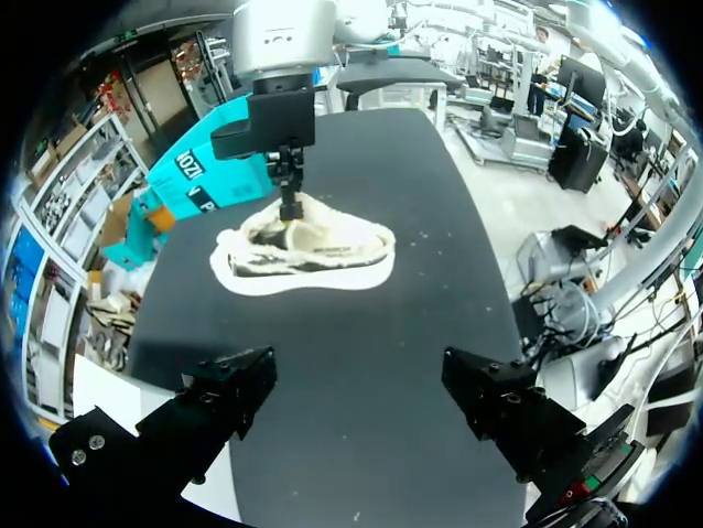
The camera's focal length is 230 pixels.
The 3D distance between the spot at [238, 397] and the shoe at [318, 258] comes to 185 millimeters.
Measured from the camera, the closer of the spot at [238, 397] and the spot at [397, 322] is the spot at [238, 397].
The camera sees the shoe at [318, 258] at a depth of 246 millimeters.
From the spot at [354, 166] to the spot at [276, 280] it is 289 millimeters.
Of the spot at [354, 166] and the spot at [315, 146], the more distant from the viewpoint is the spot at [315, 146].
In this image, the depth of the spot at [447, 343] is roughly 241 millimeters.
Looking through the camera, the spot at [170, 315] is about 320 millimeters away.
